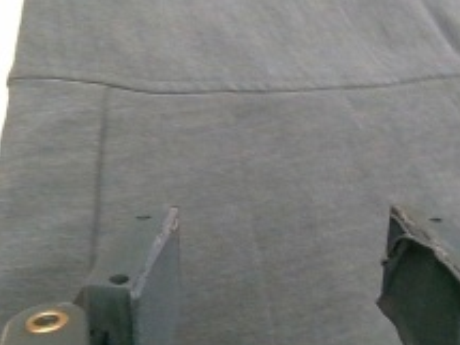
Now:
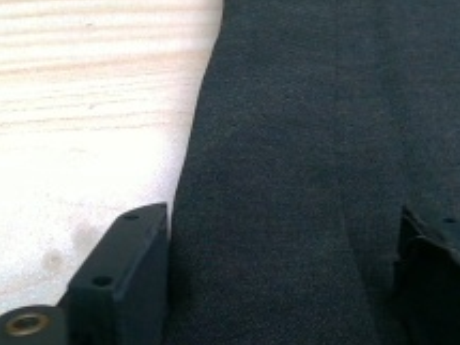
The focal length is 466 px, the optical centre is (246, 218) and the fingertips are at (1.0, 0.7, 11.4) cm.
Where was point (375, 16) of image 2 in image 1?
[141, 149]
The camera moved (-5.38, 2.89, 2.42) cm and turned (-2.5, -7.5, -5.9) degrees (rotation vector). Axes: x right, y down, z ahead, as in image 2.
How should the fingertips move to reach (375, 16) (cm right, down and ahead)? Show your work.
Match in image 1: (141, 149)
Lens distortion: small
With the camera's turn undone = (141, 149) rotated by (2.5, 7.5, 5.9) degrees = (211, 122)
Disparity in x = 211 − 375 = -164 px
Pixels from centre = 211 − 246 = -35 px
Depth = (focal length × move right − pixels from centre × move ahead) ÷ disparity = (466 × (-5.38) − (-35) × 2.42) ÷ (-164) = (-2507.08 − (-84.7)) ÷ (-164) = -2422.38 ÷ (-164) = 14.8 cm
Right of the camera = (x − centre x) × depth ÷ focal length = (375 − 246) × 14.8 ÷ 466 = 4.1 cm
Down from the camera = (y − centre y) × depth ÷ focal length = (16 − 218) × 14.8 ÷ 466 = -6.4 cm
From the fingertips = (right, down, depth) − fingertips = (4.1, -6.4, 14.8) − (1.0, 0.7, 11.4) = (3.1, -7.1, 3.4) cm
Between the fingers? no
